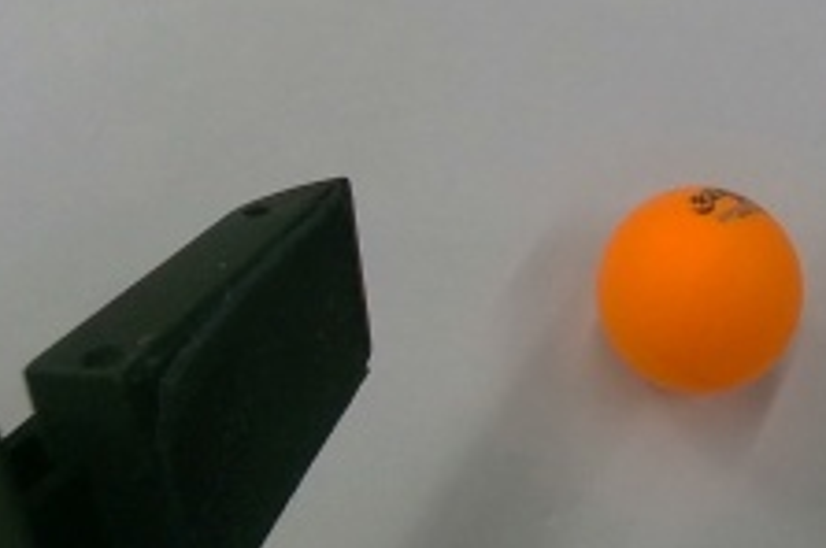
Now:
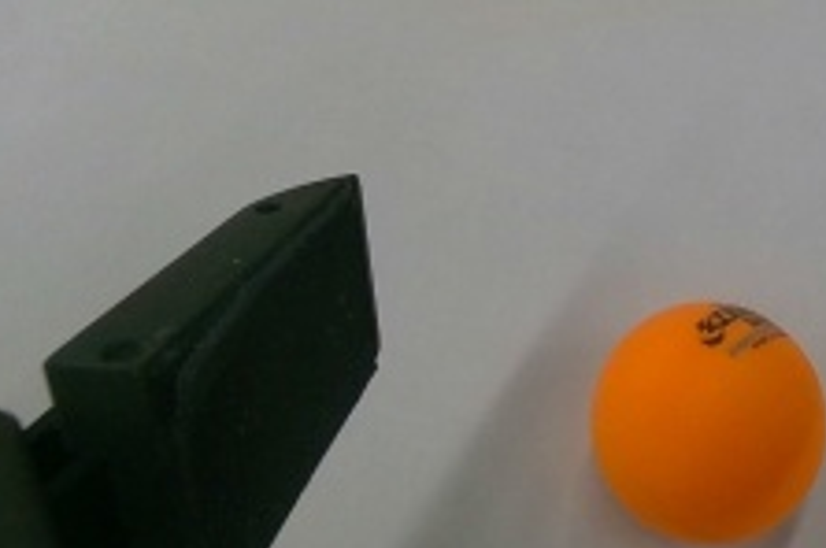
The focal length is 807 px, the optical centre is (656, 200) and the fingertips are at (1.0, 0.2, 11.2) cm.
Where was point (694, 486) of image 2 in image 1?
[688, 336]
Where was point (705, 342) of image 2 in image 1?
[698, 212]
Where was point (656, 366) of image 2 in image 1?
[655, 238]
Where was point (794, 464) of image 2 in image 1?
[775, 320]
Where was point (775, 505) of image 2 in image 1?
[760, 356]
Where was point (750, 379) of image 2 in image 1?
[735, 246]
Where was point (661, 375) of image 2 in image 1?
[659, 245]
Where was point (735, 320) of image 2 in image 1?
[722, 196]
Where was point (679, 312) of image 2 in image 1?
[673, 193]
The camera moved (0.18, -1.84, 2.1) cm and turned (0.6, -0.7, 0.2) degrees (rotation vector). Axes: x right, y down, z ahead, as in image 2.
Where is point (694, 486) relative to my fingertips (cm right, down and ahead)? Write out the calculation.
Same point in image 1: (688, 336)
Lens distortion: small
With the camera's turn undone = (688, 336) rotated by (-0.6, 0.7, -0.2) degrees = (698, 345)
Shift in y = 345 - 486 = -141 px
Pixels from centre = 345 - 200 = 145 px
Depth = (focal length * move down - pixels from centre * move ahead) / shift = (807 * (-1.84) - 145 * 2.1) / (-141) = (-1484.88 - 304.5) / (-141) = -1789.38 / (-141) = 12.7 cm
Right of the camera = (x - centre x) * depth / focal length = (694 - 656) * 12.7 / 807 = 0.6 cm
Down from the camera = (y - centre y) * depth / focal length = (486 - 200) * 12.7 / 807 = 4.5 cm
Offset = (right, down, depth) - fingertips = (0.6, 4.5, 12.7) - (1.0, 0.2, 11.2) = (-0.4, 4.3, 1.5) cm
Would the fingertips close on that exact spot? no
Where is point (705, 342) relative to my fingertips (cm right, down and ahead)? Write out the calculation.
Same point in image 1: (698, 212)
Lens distortion: small
With the camera's turn undone = (698, 212) rotated by (-0.6, 0.7, -0.2) degrees = (708, 220)
Shift in y = 220 - 342 = -122 px
Pixels from centre = 220 - 200 = 20 px
Depth = (focal length * move down - pixels from centre * move ahead) / shift = (807 * (-1.84) - 20 * 2.1) / (-122) = (-1484.88 - 42) / (-122) = -1526.88 / (-122) = 12.5 cm
Right of the camera = (x - centre x) * depth / focal length = (705 - 656) * 12.5 / 807 = 0.8 cm
Down from the camera = (y - centre y) * depth / focal length = (342 - 200) * 12.5 / 807 = 2.2 cm
Offset = (right, down, depth) - fingertips = (0.8, 2.2, 12.5) - (1.0, 0.2, 11.2) = (-0.2, 2.0, 1.3) cm
Would the fingertips close on that exact spot? no
